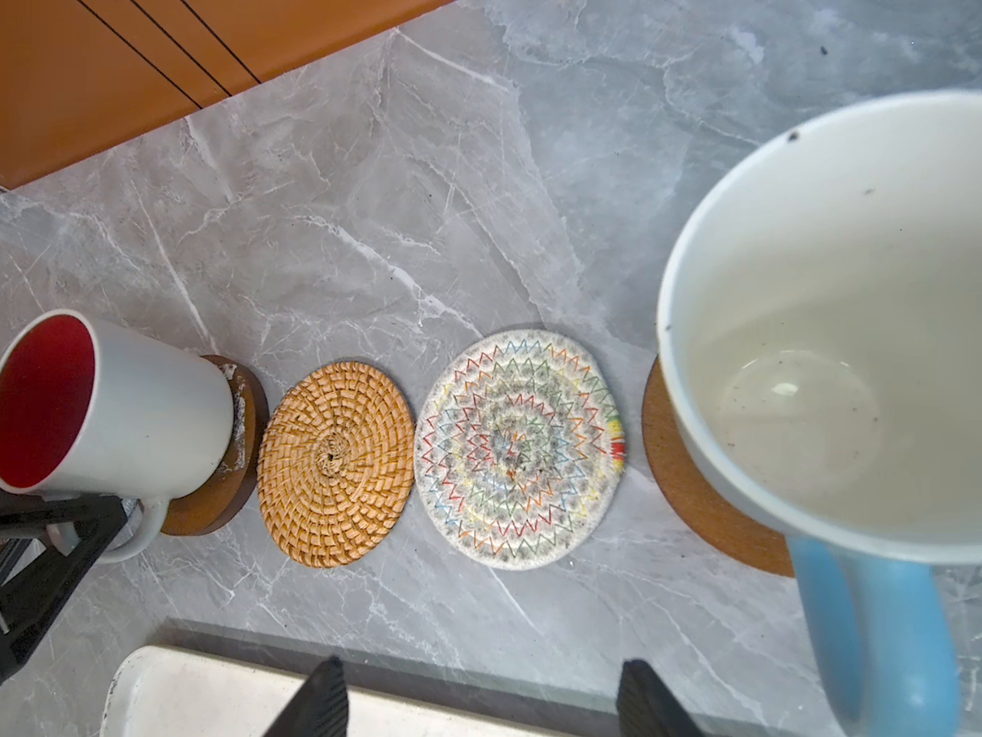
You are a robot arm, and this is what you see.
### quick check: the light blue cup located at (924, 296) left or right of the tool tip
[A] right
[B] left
A

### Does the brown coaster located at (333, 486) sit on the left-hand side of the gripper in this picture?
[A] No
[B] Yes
B

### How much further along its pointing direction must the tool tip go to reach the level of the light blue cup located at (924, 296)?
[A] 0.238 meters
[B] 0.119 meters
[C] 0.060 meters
C

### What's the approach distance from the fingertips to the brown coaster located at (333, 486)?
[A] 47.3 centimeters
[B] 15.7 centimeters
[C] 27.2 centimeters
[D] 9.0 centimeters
B

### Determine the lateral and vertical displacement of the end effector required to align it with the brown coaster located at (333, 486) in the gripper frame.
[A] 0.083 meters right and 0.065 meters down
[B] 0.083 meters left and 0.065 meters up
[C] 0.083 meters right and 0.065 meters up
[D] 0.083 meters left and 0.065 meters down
D

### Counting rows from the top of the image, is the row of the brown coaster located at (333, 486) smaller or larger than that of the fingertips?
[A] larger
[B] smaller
B

